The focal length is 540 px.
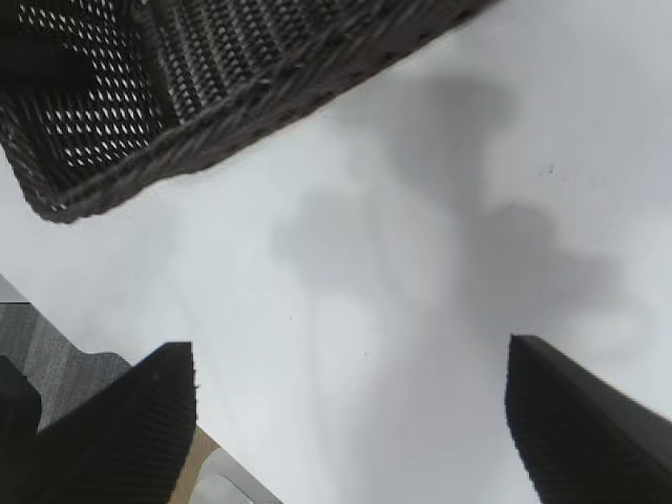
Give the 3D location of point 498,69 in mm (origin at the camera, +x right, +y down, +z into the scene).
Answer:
(84, -90, 286)

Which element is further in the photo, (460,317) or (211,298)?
(211,298)

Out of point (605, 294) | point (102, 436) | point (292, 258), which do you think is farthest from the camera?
point (292, 258)

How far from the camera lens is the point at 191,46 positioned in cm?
35.5

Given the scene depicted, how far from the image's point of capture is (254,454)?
0.344 m

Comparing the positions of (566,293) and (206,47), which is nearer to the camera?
(566,293)

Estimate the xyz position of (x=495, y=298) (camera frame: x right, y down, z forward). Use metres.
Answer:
(0.077, 0.029, 0.269)

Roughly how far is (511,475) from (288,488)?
139 millimetres

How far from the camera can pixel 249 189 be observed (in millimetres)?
365

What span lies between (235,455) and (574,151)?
27.3 cm

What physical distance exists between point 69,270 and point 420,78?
359mm

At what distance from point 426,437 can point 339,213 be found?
13.4 centimetres

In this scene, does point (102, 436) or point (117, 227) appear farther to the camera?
point (117, 227)

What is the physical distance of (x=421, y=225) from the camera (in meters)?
0.296

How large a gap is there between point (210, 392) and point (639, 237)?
27.8 cm

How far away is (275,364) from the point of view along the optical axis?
1.123ft

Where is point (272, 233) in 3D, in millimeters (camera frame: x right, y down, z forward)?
(-44, -4, 351)

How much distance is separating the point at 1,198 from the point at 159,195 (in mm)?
244

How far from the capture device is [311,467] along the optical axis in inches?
12.61

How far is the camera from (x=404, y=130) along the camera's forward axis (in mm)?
310

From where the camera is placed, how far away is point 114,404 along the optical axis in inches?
3.56

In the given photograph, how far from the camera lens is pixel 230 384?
36.2 cm

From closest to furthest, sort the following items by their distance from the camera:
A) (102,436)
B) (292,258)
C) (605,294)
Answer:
(102,436) < (605,294) < (292,258)
